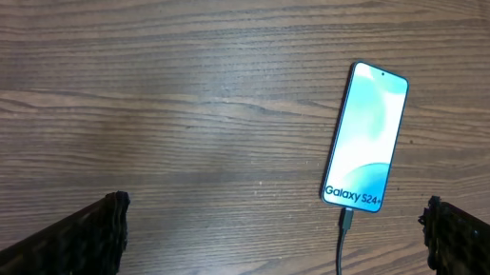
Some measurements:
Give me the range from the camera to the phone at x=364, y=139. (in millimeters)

339 millimeters

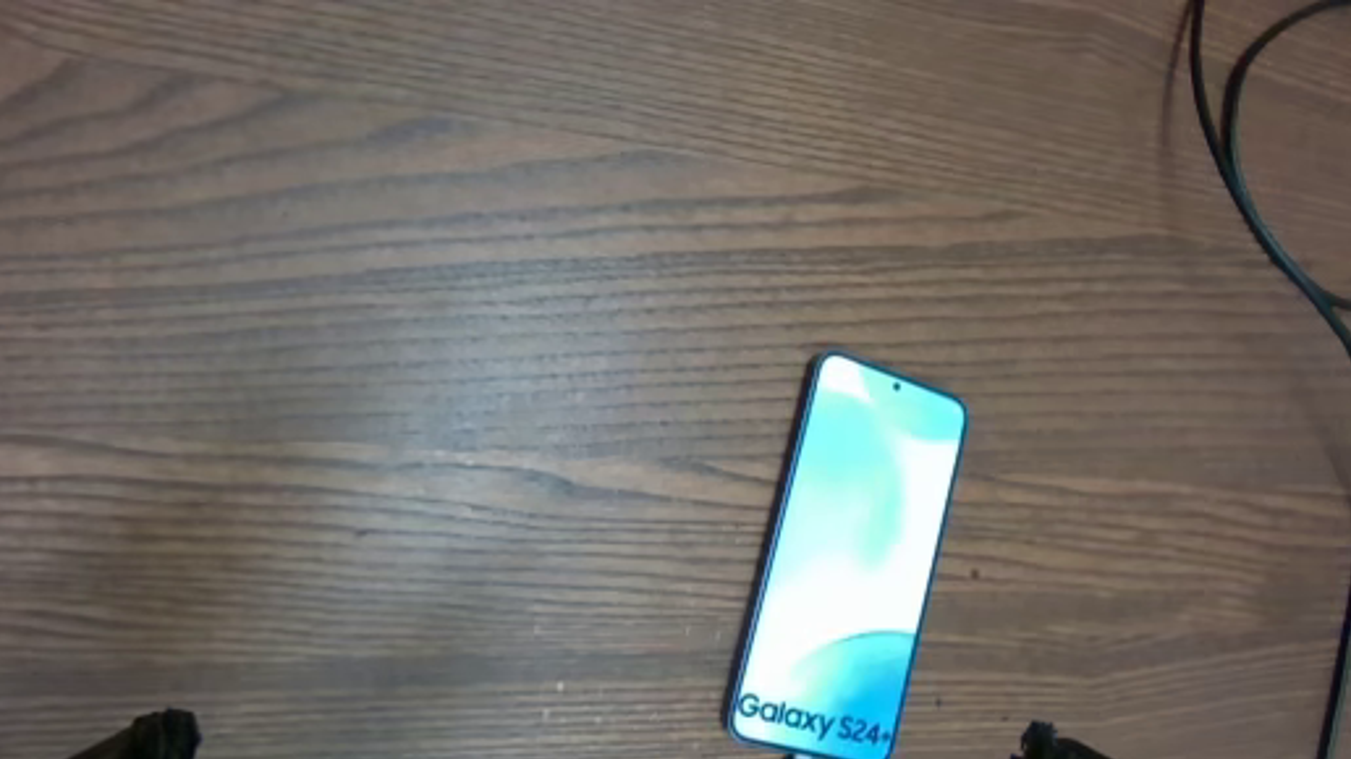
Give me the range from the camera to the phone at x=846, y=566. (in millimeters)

339 millimeters

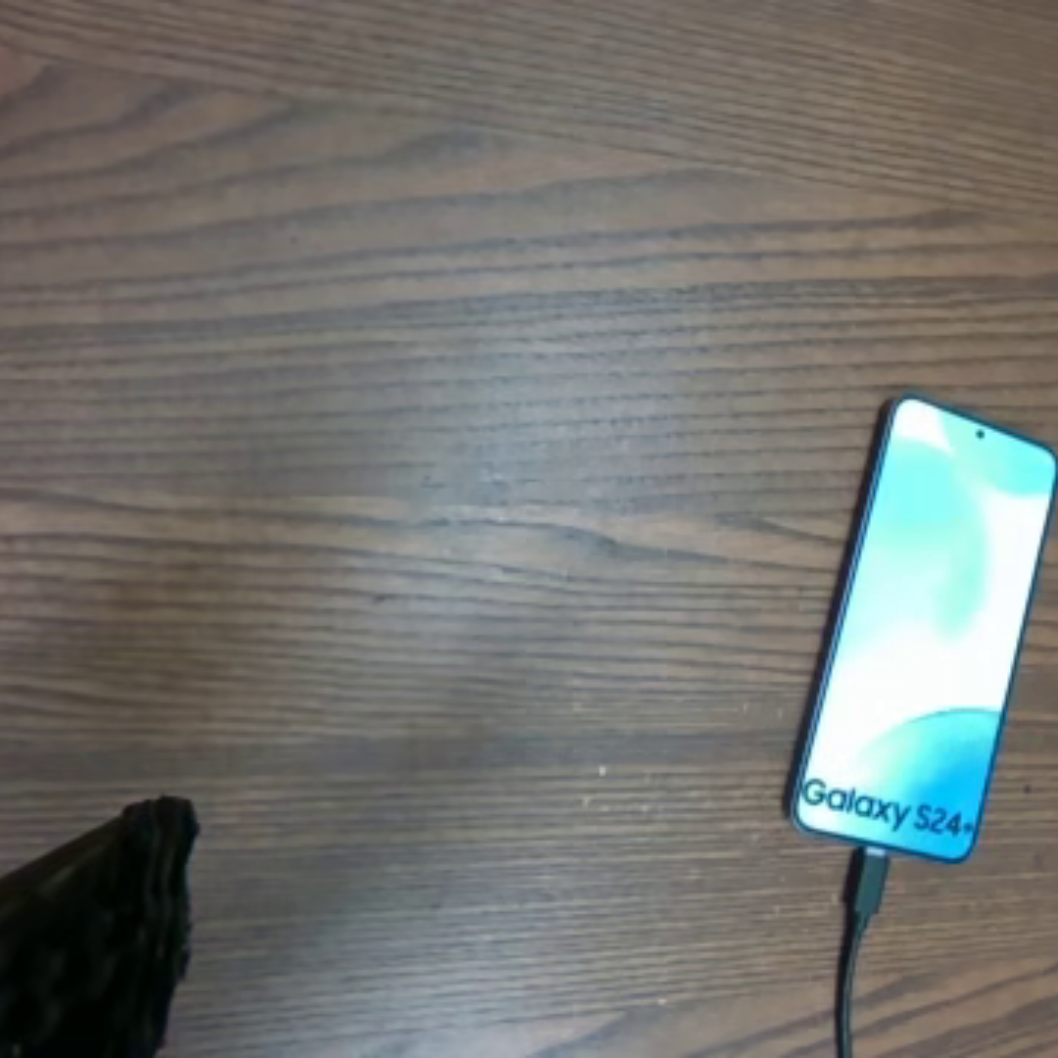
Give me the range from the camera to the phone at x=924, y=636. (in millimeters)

339 millimeters

